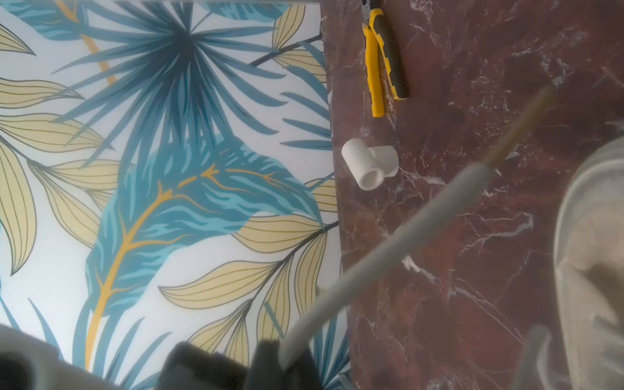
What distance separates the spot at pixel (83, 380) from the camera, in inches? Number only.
5.6
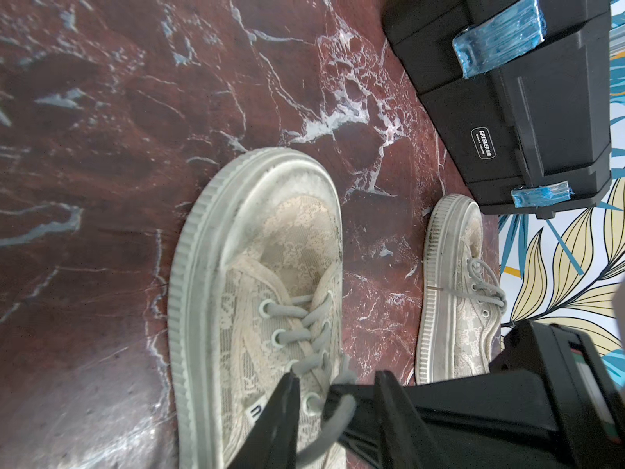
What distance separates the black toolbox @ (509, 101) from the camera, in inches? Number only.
11.1
